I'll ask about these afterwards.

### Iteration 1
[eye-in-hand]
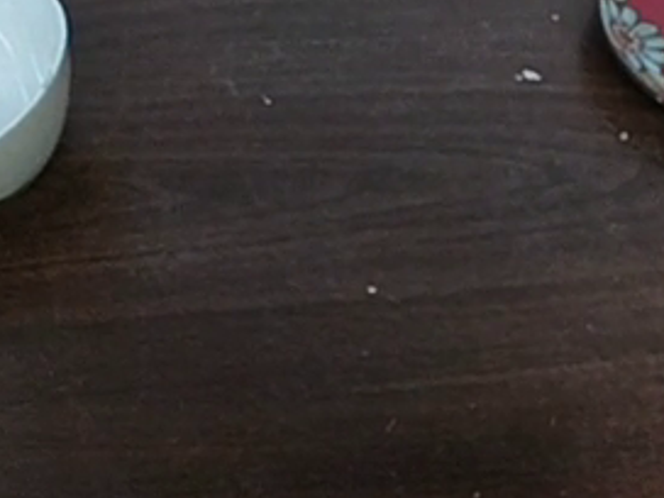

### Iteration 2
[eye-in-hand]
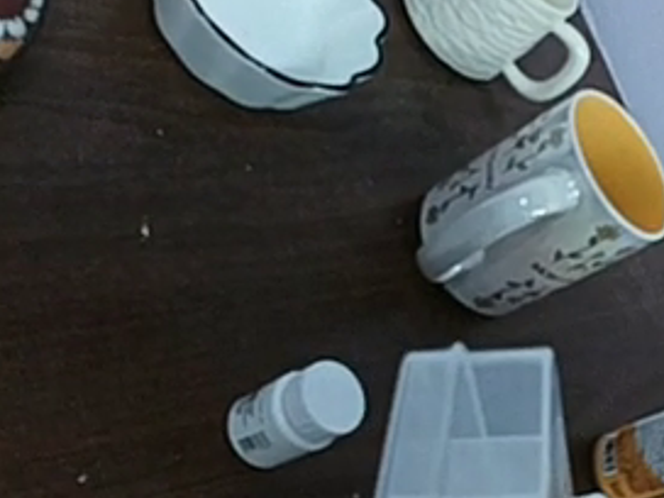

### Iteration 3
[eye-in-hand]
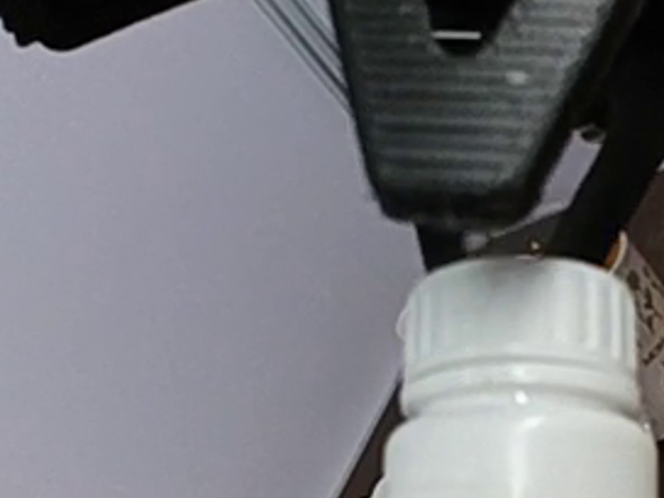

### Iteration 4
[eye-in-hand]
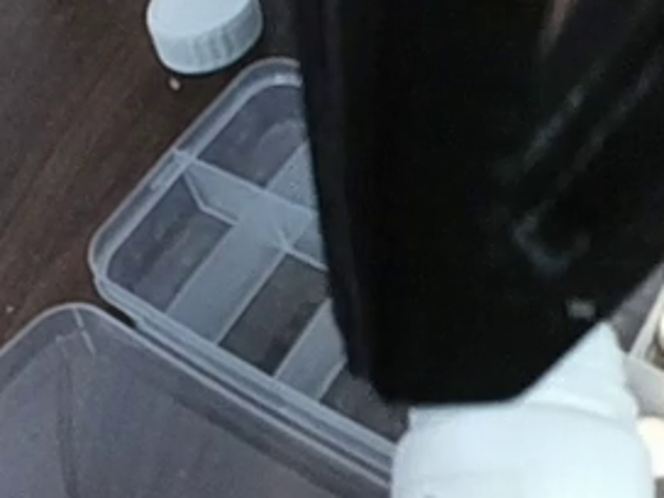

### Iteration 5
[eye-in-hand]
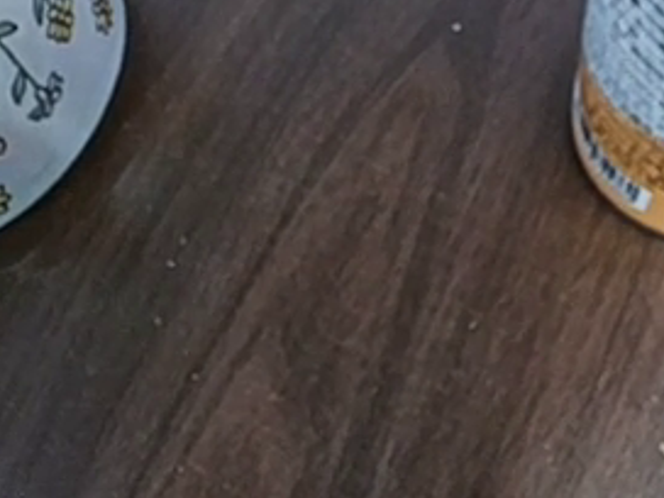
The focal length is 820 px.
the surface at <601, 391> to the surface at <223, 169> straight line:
9.1cm.
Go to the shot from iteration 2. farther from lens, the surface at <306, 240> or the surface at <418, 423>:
The surface at <306, 240>.
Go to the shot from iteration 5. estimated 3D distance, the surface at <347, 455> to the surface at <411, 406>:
1.5cm.
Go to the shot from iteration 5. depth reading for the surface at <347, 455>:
15.4cm.
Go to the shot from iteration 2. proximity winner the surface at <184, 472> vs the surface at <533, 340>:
The surface at <184, 472>.
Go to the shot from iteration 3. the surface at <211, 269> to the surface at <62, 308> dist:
15.2cm.
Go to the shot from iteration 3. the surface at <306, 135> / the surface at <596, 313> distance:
80.1cm.
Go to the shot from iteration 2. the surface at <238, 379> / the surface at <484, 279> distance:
15.1cm.
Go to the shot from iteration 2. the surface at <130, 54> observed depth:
39.2cm.
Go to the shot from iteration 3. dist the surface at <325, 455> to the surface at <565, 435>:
69.8cm.
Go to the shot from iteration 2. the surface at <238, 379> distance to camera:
35.7cm.
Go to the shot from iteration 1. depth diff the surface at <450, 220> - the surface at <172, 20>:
-7.0cm.
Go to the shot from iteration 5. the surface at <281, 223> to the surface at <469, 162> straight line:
4.1cm.
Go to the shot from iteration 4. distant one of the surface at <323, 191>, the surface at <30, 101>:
The surface at <30, 101>.
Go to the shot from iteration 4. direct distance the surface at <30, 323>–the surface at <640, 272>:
14.9cm.
